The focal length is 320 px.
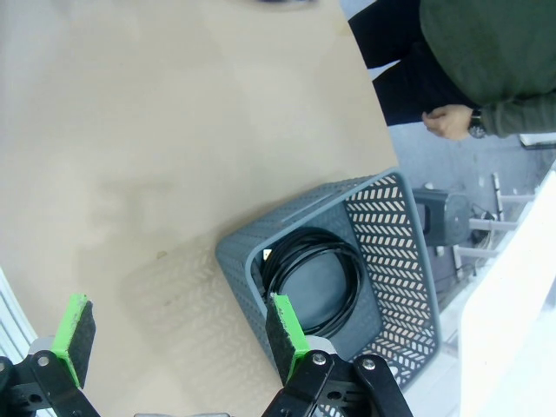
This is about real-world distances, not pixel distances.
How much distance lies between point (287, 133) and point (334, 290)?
21.8cm

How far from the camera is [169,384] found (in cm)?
36.4

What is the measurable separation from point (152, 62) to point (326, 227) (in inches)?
12.64

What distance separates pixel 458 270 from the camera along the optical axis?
1541 mm

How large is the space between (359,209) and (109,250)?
32.4cm

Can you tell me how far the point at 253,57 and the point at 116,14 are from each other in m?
0.21

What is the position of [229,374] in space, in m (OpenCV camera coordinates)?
(-0.055, 0.198, 0.365)

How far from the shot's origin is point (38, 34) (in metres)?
0.28

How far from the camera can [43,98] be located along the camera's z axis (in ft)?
1.01

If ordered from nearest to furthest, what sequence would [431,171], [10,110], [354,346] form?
[10,110] → [354,346] → [431,171]

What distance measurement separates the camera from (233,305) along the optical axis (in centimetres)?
36.6

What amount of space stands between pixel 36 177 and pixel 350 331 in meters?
0.48

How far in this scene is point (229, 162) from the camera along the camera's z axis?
0.37m

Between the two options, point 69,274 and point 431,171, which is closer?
point 69,274

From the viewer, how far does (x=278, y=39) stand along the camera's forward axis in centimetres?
37.0

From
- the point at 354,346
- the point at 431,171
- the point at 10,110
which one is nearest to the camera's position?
the point at 10,110

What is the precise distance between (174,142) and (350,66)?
9.62 inches

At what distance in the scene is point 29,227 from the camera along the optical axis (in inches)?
12.61

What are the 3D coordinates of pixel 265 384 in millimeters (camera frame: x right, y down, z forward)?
(-10, 211, 366)

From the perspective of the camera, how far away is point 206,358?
36.5 cm

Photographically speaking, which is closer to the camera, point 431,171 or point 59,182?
point 59,182

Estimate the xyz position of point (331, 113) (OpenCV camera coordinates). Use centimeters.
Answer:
(7.1, -12.8, 37.0)

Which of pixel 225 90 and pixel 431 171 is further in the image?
pixel 431 171
